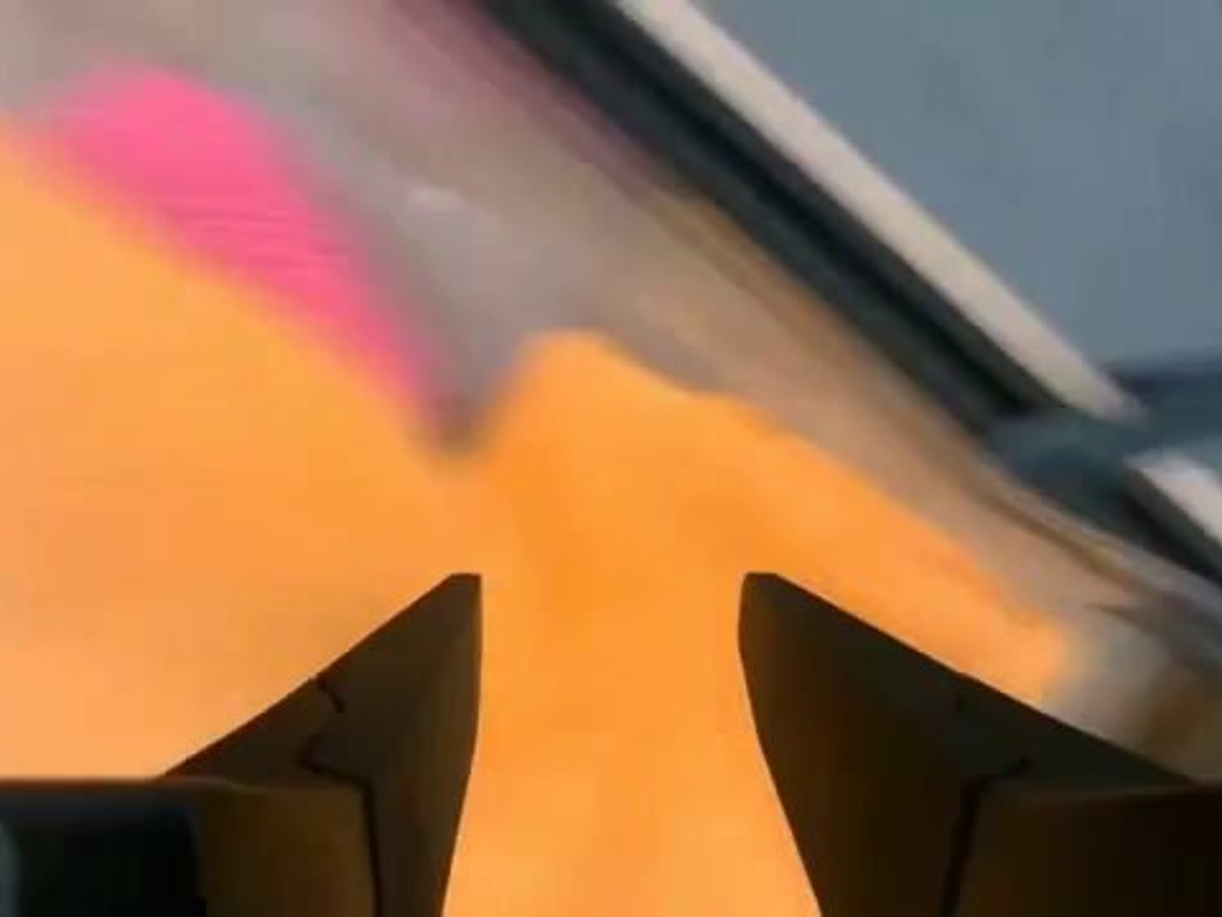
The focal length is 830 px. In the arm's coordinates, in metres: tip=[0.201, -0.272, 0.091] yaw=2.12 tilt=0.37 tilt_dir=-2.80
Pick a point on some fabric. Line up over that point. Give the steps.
Fabric: pixel (98, 505)
Spot straight below the gripper: (555, 538)
Gap right in the picture: about -0.111 m
Gap up in the picture: about 0.009 m
Picture right, in the arm's axes = (cos(yaw), sin(yaw)) = (cos(2.12), sin(2.12)) = (-0.522, 0.853)
Picture up, in the arm's axes = (-sin(yaw), cos(yaw)) = (-0.853, -0.522)
Move = gap right * picture right + gap up * picture up = -0.111 * (-0.522, 0.853) + 0.009 * (-0.853, -0.522) = (0.050, -0.099) m
New position = tip + move = (0.201, -0.272) + (0.050, -0.099) = (0.251, -0.371) m
Length of the move = sqrt(0.050^2 + (-0.099)^2) = 0.111 m
Lined up before moving (within 0.02 m)? 0.111 >= 0.02, so no
